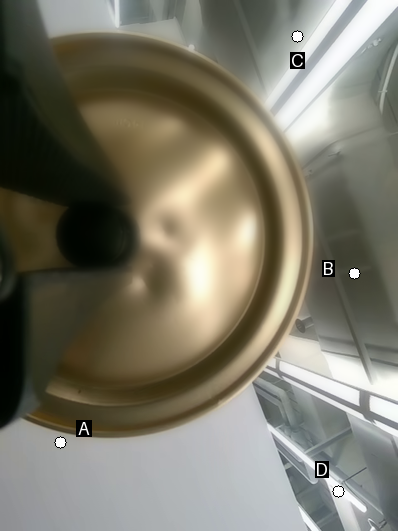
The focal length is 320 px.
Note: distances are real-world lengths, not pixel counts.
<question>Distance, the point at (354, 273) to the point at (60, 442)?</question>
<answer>~2.04 metres</answer>
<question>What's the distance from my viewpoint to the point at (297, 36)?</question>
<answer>~1.88 metres</answer>
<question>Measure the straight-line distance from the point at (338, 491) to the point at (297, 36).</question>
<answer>~3.97 metres</answer>
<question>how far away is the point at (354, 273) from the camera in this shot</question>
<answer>~2.06 metres</answer>
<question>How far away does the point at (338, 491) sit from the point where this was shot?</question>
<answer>~3.25 metres</answer>
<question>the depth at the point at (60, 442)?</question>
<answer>~0.41 metres</answer>
